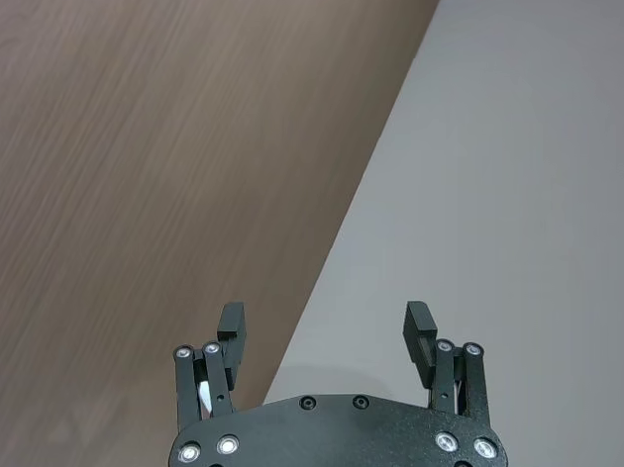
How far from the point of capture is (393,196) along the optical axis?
30.51 inches

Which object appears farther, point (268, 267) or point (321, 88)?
point (268, 267)

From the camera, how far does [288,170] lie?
58.1 cm

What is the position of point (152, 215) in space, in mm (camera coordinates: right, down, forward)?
(-163, -19, 396)

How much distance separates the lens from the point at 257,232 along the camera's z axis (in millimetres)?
565

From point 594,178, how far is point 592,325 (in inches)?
9.16

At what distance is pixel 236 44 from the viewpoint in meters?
0.41

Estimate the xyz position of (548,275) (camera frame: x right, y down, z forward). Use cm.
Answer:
(37.7, 6.7, 61.8)

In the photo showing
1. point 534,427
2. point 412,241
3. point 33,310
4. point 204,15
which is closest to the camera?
point 33,310

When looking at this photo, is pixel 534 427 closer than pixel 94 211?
No

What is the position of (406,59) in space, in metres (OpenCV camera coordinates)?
(0.196, -0.359, 0.803)

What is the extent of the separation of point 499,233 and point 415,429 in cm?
61.3

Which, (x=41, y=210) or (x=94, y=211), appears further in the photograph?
(x=94, y=211)

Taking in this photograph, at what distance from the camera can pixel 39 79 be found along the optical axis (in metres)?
0.27

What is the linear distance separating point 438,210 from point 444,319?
19.9 centimetres

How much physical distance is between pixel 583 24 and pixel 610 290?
47.0 centimetres

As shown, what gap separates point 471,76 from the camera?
29.87 inches

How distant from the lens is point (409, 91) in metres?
0.81

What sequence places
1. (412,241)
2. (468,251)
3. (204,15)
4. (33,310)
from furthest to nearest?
(412,241) > (468,251) > (204,15) > (33,310)

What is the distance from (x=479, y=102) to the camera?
73.9 centimetres

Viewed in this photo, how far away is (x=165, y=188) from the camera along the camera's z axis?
0.40 m

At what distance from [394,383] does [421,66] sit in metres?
0.64

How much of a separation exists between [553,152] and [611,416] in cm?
41.1
